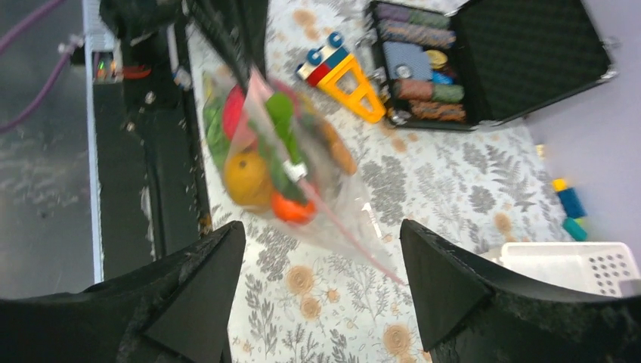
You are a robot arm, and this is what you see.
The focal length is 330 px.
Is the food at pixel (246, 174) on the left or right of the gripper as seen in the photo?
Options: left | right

left

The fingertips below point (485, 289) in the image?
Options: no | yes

no

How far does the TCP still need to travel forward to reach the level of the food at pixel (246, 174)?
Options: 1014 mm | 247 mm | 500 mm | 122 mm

122 mm

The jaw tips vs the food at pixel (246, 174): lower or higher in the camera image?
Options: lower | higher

lower

